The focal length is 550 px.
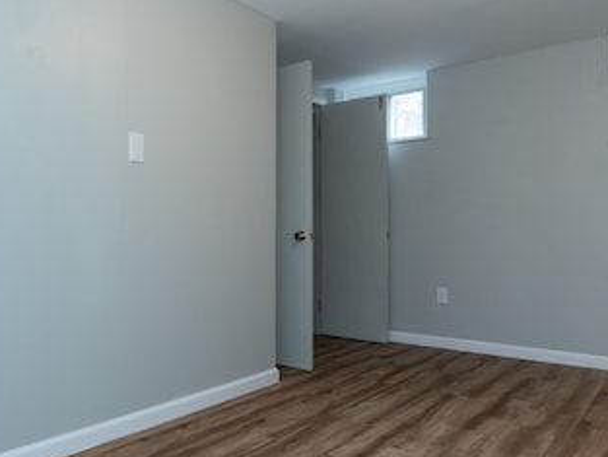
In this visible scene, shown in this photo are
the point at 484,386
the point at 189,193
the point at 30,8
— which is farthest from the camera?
the point at 484,386

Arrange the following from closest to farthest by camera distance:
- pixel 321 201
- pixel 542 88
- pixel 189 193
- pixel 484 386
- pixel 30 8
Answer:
1. pixel 30 8
2. pixel 189 193
3. pixel 484 386
4. pixel 542 88
5. pixel 321 201

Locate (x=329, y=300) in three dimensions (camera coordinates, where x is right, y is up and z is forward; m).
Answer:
(0.19, -0.66, 5.25)

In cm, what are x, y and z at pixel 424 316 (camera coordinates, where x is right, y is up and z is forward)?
(95, -73, 494)

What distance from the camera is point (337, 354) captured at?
14.4 feet

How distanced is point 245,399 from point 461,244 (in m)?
2.43

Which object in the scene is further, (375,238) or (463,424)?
(375,238)

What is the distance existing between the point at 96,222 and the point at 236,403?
134cm

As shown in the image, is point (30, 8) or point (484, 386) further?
point (484, 386)

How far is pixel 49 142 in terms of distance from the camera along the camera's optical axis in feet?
6.91

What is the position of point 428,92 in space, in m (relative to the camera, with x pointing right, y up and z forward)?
(0.98, 1.14, 4.94)

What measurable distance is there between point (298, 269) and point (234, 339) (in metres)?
0.84

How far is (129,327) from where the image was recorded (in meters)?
2.48

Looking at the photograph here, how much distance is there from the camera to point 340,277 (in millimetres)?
5174

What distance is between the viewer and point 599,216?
169 inches

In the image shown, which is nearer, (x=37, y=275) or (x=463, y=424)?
(x=37, y=275)

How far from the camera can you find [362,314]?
5.07m

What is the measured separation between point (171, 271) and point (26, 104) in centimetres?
109

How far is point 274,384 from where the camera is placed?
3.45 meters

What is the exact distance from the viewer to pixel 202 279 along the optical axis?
292cm

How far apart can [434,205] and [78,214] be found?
3.34 metres

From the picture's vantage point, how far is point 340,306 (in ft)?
17.0

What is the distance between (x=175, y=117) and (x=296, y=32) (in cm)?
139
